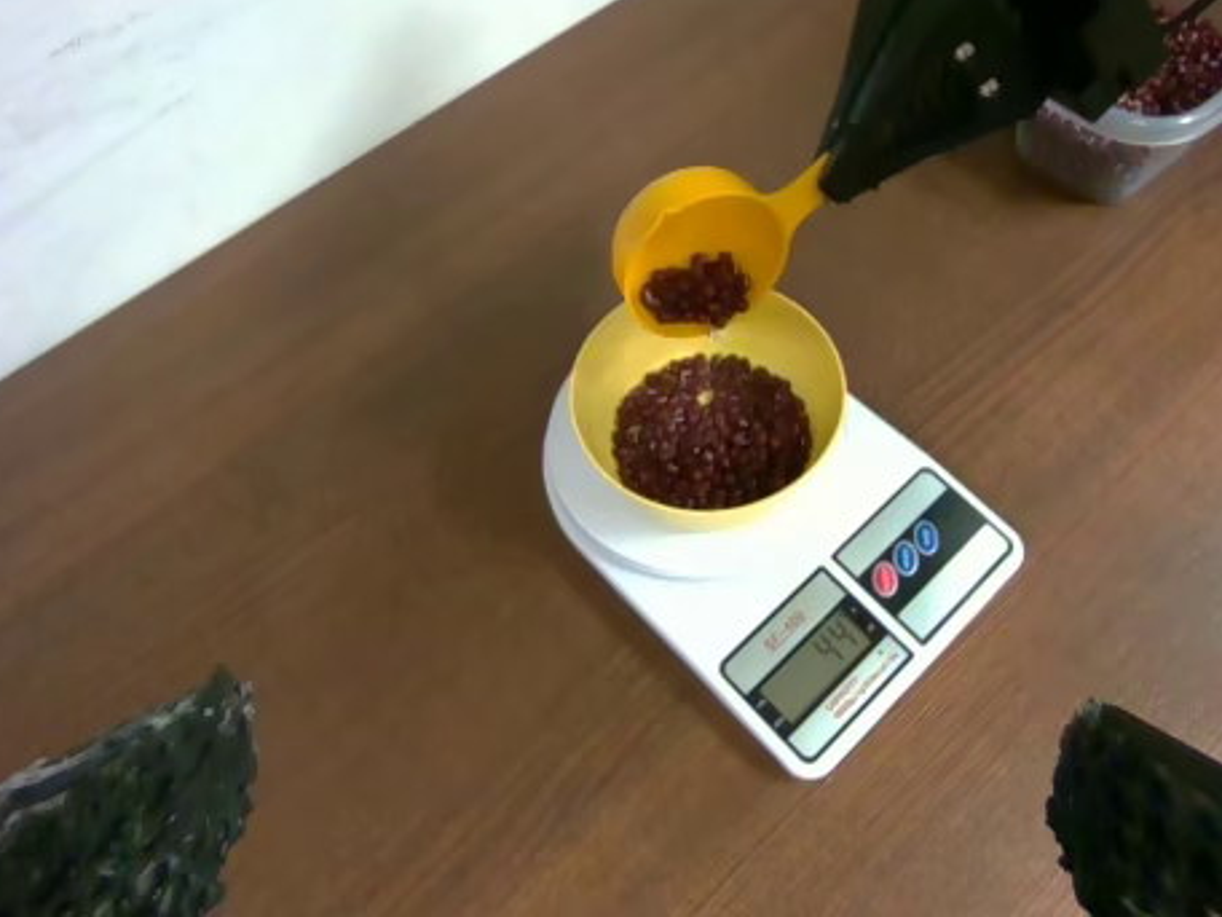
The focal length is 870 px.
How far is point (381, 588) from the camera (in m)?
0.43
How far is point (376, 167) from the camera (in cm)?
58.5
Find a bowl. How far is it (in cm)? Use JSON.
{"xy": [770, 336], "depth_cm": 41.2}
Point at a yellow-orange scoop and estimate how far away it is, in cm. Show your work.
Pixel: (700, 210)
Opposite edges: (611, 257), (790, 242)
Size in the image = √((790 − 611)² + (257 − 242)²) = 180 px
Real size ≈ 6.7 cm
Depth = focal length × real size ÷ size in the image = 870 × 6.7 ÷ 180 = 32.4 cm
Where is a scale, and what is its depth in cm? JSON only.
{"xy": [813, 604], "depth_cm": 39.0}
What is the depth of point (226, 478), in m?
0.47
